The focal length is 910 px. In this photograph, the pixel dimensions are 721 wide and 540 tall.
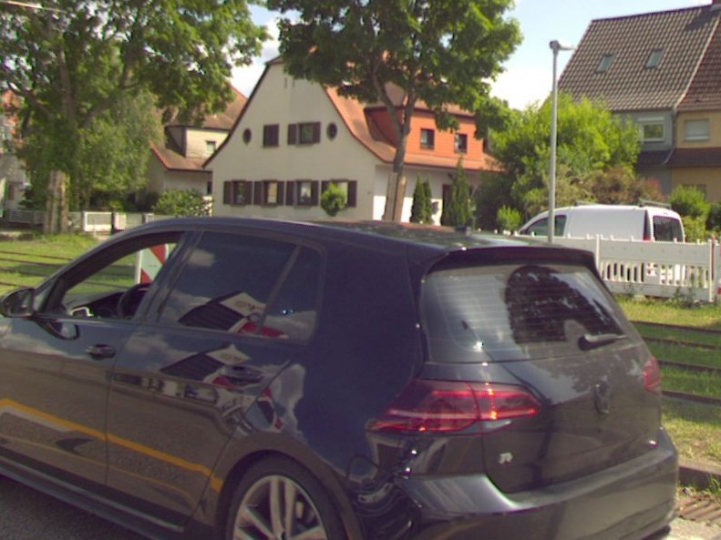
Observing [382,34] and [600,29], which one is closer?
[382,34]

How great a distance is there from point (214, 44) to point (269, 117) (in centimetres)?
1444

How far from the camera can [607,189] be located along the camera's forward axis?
96.4ft

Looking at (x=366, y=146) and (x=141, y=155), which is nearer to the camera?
(x=366, y=146)

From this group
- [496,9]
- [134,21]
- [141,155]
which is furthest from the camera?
[141,155]

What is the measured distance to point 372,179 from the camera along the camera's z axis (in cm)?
4083

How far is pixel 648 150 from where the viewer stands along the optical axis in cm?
3513

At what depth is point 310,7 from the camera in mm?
20318

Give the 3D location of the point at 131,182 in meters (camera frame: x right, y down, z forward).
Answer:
(-13.57, -5.22, 55.75)

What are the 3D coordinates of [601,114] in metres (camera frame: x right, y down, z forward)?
(9.27, -5.80, 33.89)

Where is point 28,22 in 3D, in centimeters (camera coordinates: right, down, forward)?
(-1315, -964, 3683)

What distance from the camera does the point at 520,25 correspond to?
17.7 m

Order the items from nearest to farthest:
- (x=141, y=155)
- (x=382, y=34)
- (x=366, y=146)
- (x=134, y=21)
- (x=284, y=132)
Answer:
(x=382, y=34) → (x=134, y=21) → (x=366, y=146) → (x=284, y=132) → (x=141, y=155)

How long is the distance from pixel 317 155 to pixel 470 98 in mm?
24750

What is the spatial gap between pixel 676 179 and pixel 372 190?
531 inches

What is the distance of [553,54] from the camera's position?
1595cm

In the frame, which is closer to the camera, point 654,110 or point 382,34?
point 382,34

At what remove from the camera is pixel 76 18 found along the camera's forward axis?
3739cm

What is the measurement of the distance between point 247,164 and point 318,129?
19.1 feet

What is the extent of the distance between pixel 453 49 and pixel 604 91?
2096cm

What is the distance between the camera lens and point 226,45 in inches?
1267

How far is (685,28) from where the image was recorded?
37704mm

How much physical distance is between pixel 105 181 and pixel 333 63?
31195 millimetres
